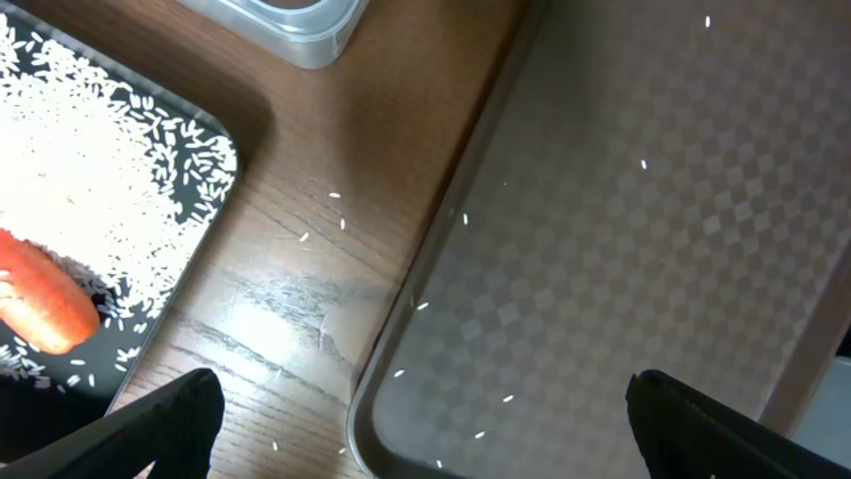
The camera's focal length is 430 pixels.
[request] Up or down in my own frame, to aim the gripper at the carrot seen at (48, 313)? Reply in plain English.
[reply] For pointing at the carrot seen at (48, 313), the required vertical shift in the gripper's frame is down.
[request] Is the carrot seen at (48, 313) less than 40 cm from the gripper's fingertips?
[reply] yes
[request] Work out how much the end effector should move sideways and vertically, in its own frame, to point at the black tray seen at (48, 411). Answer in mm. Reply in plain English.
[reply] The sideways and vertical offset from the gripper's axis to the black tray seen at (48, 411) is 201 mm left and 110 mm down.
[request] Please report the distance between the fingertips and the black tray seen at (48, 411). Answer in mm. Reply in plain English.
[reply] The black tray seen at (48, 411) sits 247 mm from the gripper's fingertips.
